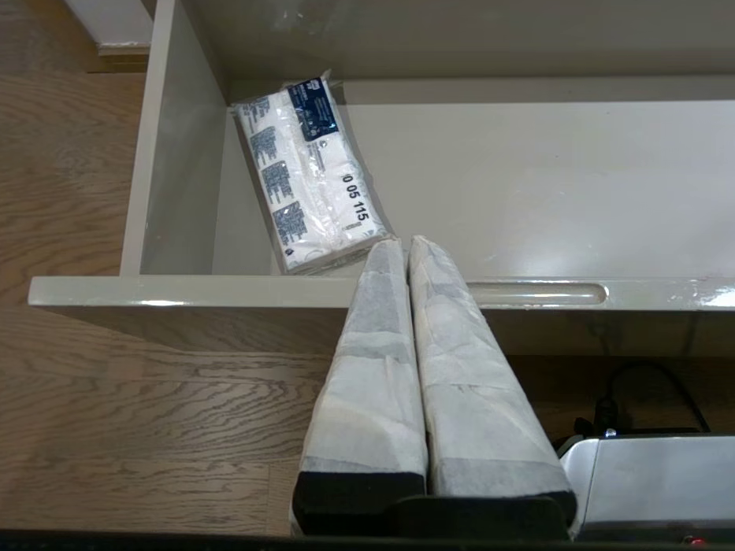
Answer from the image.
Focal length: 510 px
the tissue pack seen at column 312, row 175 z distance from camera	50.7 centimetres
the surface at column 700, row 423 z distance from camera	83.1 centimetres
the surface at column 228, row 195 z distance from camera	54.6 centimetres
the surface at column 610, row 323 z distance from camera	32.8 centimetres
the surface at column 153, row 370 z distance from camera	89.7 centimetres
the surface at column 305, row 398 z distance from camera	86.9 centimetres
